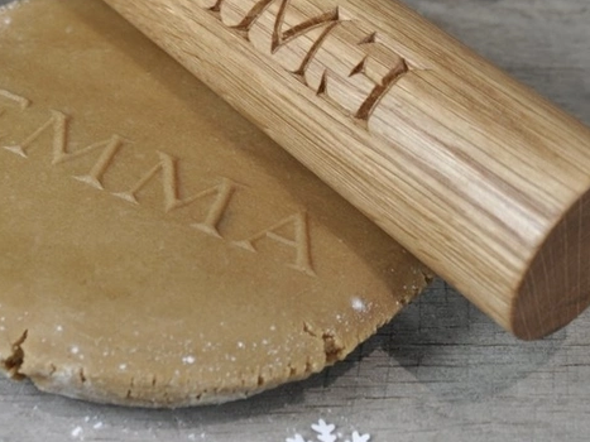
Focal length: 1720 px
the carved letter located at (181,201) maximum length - 2.8 cm.
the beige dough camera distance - 52.0 cm.
